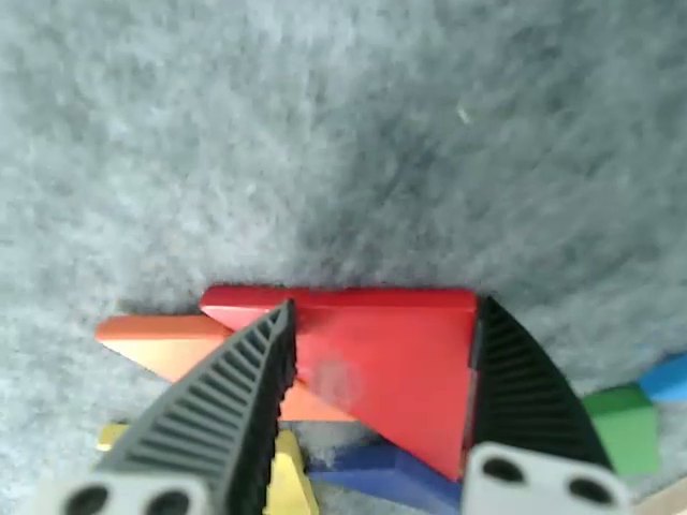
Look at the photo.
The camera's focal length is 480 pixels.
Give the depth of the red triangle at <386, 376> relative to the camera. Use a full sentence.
The estimated depth of the red triangle at <386, 376> from the camera is 13.1 cm.

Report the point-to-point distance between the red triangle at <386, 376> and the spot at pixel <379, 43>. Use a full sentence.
The straight-line distance between the red triangle at <386, 376> and the spot at pixel <379, 43> is 8.4 cm.

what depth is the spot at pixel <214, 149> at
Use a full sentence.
The distance between the lens and the spot at pixel <214, 149> is 9.7 cm.

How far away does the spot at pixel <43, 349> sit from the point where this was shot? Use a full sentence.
From the lens, the spot at pixel <43, 349> is about 14.1 cm away.

